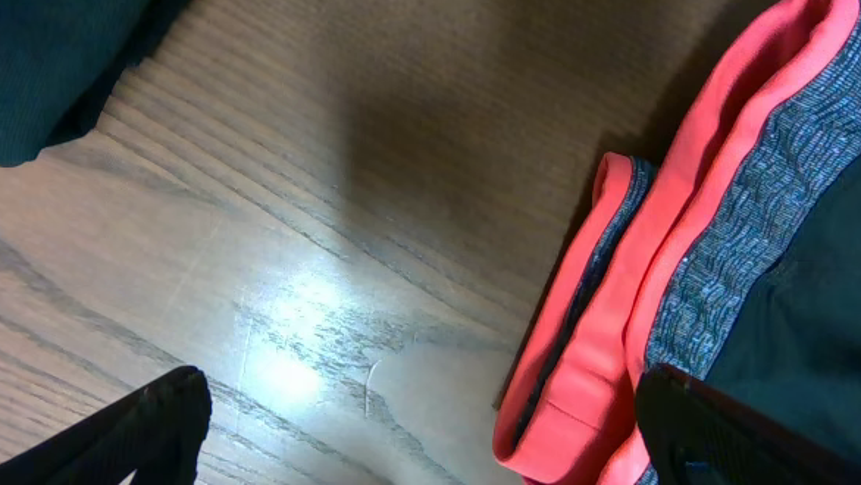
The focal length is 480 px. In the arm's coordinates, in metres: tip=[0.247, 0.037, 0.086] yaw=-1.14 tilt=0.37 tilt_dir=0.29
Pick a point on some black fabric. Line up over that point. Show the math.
Black fabric: at (60, 16)
Going straight down, the gripper lands at: (409, 280)
Error right in the picture ≈ -0.108 m
Error up in the picture ≈ 0.089 m
Picture right, in the arm's axes = (cos(yaw), sin(yaw)) = (cos(-1.14), sin(-1.14)) = (0.418, -0.909)
Picture up, in the arm's axes = (-sin(yaw), cos(yaw)) = (0.909, 0.418)
Move = error right × picture right + error up × picture up = -0.108 × (0.418, -0.909) + 0.089 × (0.909, 0.418) = (0.036, 0.135) m
Target = tip + move = (0.247, 0.037) + (0.036, 0.135) = (0.283, 0.172) m
Distance to move = √(0.036² + 0.135²) = 0.140 m
Lined up before moving (within 0.02 m)? 0.140 ≥ 0.02, so no
